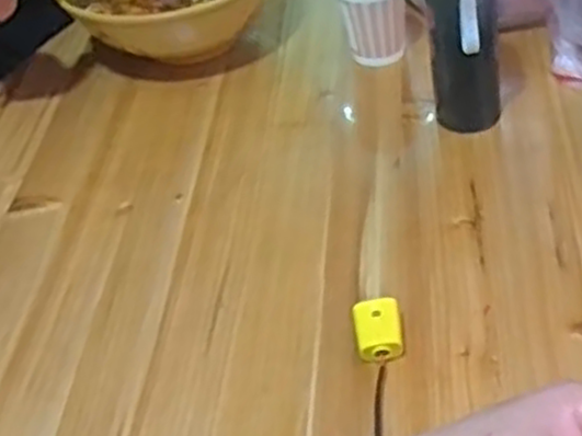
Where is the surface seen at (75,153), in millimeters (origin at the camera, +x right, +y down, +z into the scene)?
(-195, -58, 807)

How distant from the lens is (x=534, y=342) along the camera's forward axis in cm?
54.9

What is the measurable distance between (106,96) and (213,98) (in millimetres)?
112

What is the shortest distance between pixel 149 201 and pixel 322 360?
24.5cm

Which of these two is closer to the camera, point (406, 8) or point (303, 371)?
point (303, 371)

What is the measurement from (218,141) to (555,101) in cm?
31.9

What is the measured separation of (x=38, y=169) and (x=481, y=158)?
1.332ft

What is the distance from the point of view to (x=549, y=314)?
56.4cm

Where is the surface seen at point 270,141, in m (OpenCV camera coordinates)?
(-0.017, -0.070, 0.771)

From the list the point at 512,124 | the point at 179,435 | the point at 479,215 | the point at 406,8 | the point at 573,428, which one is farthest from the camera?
the point at 406,8

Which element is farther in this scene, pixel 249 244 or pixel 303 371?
pixel 249 244

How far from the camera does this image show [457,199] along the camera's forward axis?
670 mm

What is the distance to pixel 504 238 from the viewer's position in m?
0.63

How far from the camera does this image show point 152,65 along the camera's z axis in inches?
34.80

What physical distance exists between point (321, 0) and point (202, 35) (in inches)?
6.33

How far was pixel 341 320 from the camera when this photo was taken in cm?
59.4

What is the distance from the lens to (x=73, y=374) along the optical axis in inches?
24.05

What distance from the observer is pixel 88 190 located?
764 mm

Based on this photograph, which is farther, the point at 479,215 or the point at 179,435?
the point at 479,215

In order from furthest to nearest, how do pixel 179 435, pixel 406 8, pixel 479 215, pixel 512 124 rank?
pixel 406 8 > pixel 512 124 > pixel 479 215 > pixel 179 435

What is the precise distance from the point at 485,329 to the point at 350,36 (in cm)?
38.7

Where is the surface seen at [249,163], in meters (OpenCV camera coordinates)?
(-0.035, -0.048, 0.756)

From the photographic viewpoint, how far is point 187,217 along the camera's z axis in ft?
2.35
